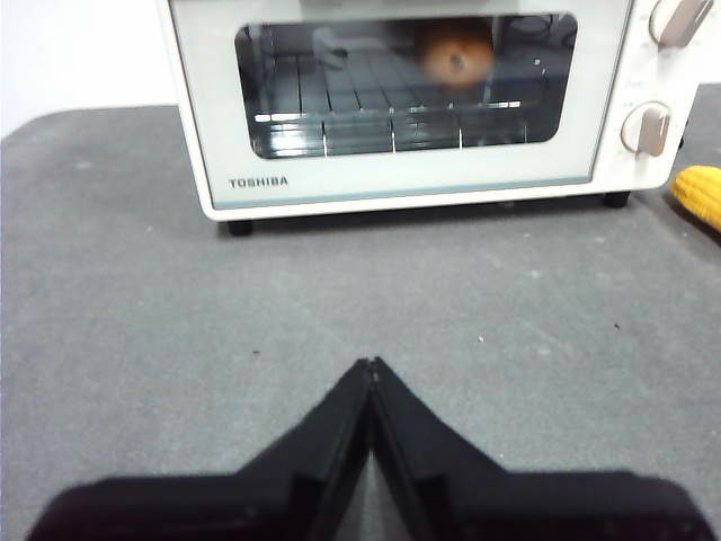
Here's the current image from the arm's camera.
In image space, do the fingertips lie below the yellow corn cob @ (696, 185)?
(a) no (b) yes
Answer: b
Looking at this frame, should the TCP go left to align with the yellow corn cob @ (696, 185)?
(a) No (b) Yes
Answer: a
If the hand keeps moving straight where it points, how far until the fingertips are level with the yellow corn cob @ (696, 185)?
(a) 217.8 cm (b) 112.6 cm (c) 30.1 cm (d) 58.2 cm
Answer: c
